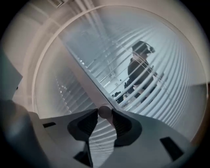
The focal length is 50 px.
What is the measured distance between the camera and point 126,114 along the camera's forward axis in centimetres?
6.7

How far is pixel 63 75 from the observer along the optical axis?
0.191 metres

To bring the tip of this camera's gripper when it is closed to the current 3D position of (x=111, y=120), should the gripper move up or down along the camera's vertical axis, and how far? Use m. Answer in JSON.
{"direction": "down", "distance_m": 0.033}

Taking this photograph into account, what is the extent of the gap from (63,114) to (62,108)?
2.9 centimetres

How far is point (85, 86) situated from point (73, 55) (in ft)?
0.488

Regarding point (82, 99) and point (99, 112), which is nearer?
point (99, 112)

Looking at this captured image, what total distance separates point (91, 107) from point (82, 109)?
40 millimetres

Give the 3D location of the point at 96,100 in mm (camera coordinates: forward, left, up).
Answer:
(121, 23, -40)

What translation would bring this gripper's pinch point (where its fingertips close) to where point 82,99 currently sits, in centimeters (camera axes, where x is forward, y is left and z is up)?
(5.1, 6.9, 0.2)

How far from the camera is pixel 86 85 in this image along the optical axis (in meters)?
0.133

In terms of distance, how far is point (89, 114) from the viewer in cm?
7.4

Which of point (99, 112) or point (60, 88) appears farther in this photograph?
point (60, 88)

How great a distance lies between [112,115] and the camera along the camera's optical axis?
0.322 feet

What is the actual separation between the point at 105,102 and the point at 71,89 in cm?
14.7

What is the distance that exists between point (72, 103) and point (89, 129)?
0.145 meters

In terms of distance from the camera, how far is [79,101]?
0.161 meters

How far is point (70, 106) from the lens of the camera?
0.171 m

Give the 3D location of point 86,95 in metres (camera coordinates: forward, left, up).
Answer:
(0.157, 0.060, -0.035)

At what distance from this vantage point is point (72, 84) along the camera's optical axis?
0.174m

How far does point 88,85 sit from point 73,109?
0.439 feet

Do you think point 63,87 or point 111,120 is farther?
point 63,87

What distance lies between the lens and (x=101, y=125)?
125mm

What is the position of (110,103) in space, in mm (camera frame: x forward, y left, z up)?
(118, -13, -47)

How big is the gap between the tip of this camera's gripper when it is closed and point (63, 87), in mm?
205
